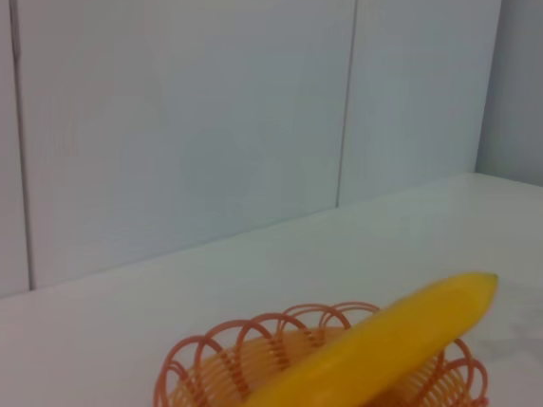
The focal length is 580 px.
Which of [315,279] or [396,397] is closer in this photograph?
[396,397]

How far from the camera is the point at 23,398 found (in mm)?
335

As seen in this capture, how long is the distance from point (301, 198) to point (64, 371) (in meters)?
0.369

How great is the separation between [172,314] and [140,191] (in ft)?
0.409

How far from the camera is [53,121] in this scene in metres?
0.436

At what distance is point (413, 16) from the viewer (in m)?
0.729

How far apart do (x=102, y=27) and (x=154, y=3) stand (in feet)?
0.166

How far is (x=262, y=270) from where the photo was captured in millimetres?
528

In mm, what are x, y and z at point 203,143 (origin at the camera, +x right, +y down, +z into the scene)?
(-64, -57, 544)

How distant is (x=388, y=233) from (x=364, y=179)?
127 millimetres

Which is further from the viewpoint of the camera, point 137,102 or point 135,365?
point 137,102

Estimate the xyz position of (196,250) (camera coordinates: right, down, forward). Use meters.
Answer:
(-0.074, 0.047, 0.564)

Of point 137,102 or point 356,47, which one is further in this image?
point 356,47

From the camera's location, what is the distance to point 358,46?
66.7 centimetres

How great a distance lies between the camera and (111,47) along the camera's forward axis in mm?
452

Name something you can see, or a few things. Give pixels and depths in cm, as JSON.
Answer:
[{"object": "basket", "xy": [199, 373], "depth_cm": 29.3}]

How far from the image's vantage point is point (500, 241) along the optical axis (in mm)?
639

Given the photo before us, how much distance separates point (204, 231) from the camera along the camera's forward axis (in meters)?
0.577
